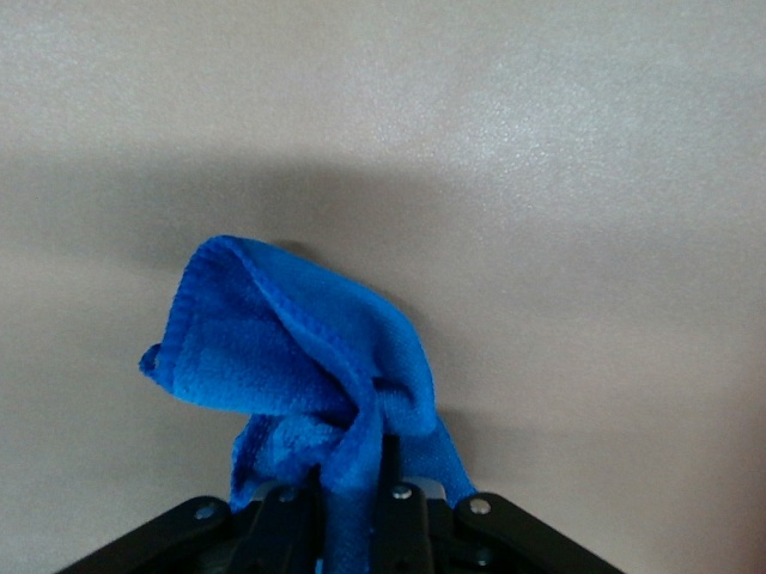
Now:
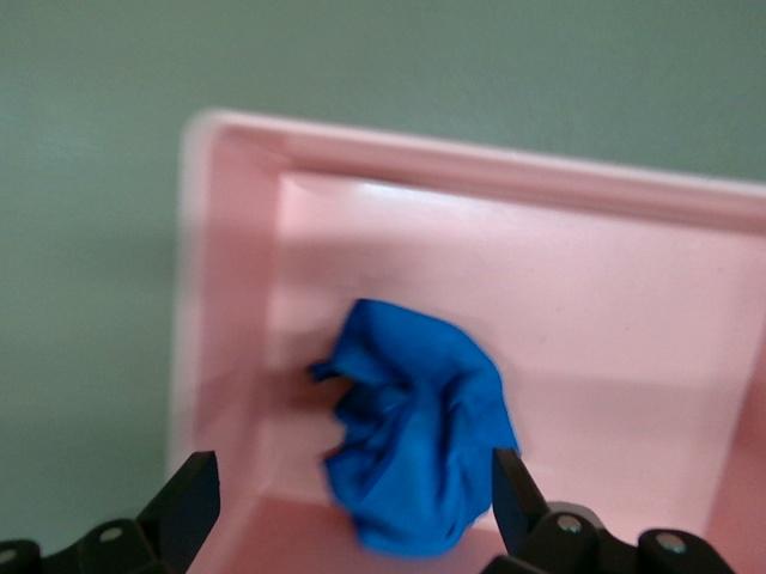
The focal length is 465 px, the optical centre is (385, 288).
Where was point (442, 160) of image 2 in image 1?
out of view
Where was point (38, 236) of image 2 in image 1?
[497, 223]
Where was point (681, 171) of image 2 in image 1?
out of view
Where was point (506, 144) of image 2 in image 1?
out of view
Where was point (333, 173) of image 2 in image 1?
out of view
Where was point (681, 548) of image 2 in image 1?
on the gripper
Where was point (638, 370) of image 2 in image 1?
out of view
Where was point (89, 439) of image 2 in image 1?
out of view
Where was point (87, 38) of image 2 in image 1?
out of view
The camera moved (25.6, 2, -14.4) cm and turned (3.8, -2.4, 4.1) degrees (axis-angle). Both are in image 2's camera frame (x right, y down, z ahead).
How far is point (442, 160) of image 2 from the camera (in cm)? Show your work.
In image 1: out of view, so can't triangulate
Estimated depth ≈ 19.8 cm
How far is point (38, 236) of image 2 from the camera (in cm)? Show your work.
In image 1: (497, 223)
Lens distortion: small
Corrected for the turn = (497, 223) rotated by (-3.8, 2.4, -4.1) degrees = (513, 245)
Disparity in x = 513 - 38 = 475 px
Pixels from centre = 513 - 385 = 128 px
Depth = (focal length * move right - pixels from centre * move ahead) / disparity = (465 * 25.6 - 128 * (-14.4)) / 475 = (11904 - (-1843.2)) / 475 = 13747.2 / 475 = 28.9 cm
